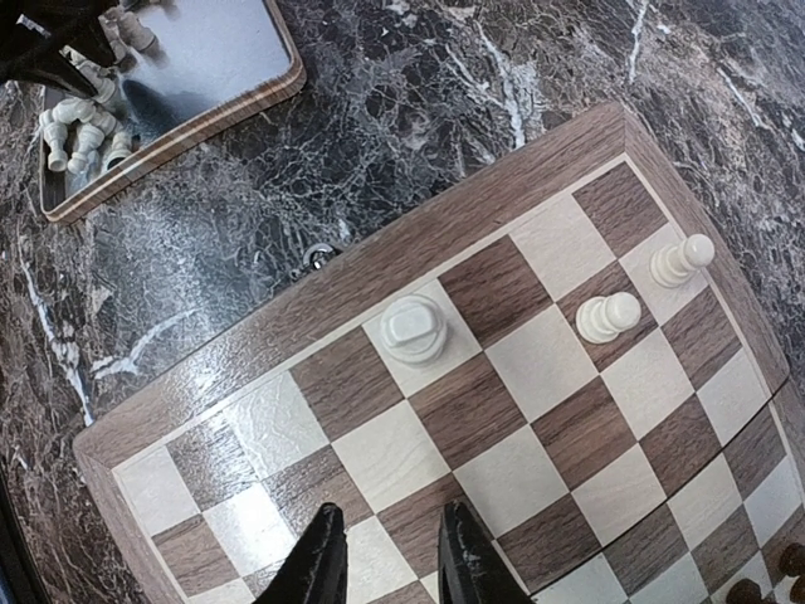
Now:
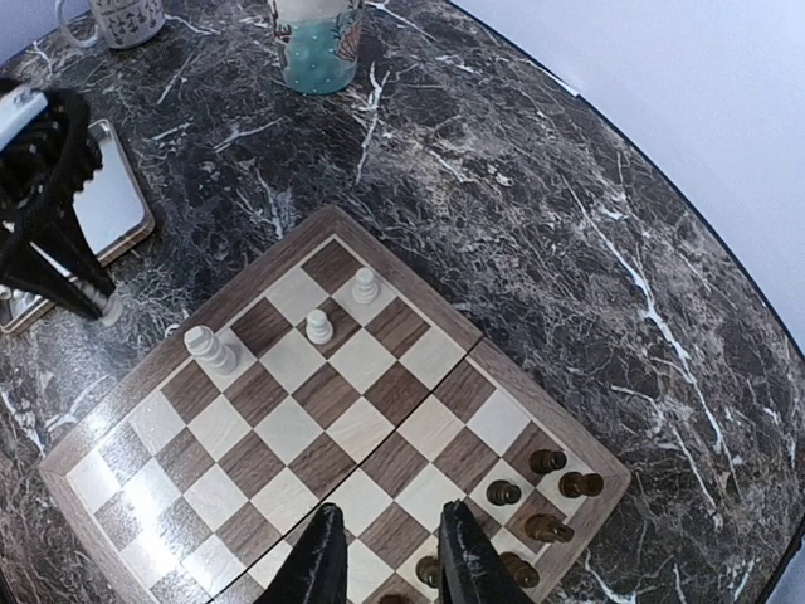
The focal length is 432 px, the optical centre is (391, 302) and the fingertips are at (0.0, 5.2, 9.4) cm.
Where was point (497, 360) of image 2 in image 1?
[796, 413]
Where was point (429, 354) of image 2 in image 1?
[733, 390]
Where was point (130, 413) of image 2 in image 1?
[229, 398]
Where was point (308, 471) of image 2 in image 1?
[529, 551]
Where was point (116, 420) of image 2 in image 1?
[203, 405]
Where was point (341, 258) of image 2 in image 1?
[635, 197]
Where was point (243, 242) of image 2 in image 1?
[455, 127]
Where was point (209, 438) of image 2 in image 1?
[369, 473]
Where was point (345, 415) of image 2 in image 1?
[606, 472]
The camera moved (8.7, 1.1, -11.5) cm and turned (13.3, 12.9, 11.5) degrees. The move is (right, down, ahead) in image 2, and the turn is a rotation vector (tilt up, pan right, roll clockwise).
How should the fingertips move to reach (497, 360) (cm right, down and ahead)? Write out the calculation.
Match in image 1: (796, 413)
Lens distortion: too large to triangulate
Depth ≈ 26.5 cm
Right of the camera ≈ 6.7 cm
Down from the camera ≈ 3.6 cm
From the fingertips = (right, down, depth) − fingertips = (6.7, 3.6, 26.5) − (0.0, 5.2, 9.4) = (6.7, -1.6, 17.1) cm
Would the fingertips close on that exact spot? no
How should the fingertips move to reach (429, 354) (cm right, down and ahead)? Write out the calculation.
Match in image 1: (733, 390)
Lens distortion: too large to triangulate
Depth ≈ 26.4 cm
Right of the camera = (x − centre x) × depth / focal length = (429 − 391) × 26.4 / 432 = 2.3 cm
Down from the camera = (y − centre y) × depth / focal length = (354 − 302) × 26.4 / 432 = 3.2 cm
From the fingertips = (right, down, depth) − fingertips = (2.3, 3.2, 26.4) − (0.0, 5.2, 9.4) = (2.3, -2.0, 17.0) cm
Would the fingertips close on that exact spot? no
